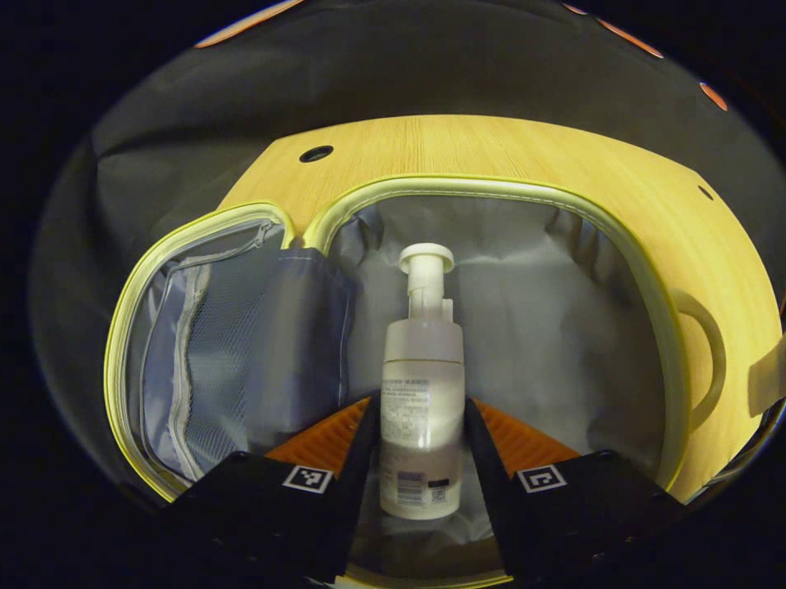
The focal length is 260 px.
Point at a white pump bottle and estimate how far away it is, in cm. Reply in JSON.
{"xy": [422, 384], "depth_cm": 11.9}
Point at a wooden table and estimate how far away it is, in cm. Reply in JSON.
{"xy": [519, 151], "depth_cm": 31.4}
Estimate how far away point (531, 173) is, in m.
0.289
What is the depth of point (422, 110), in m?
0.346
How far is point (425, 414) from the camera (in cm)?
11.2
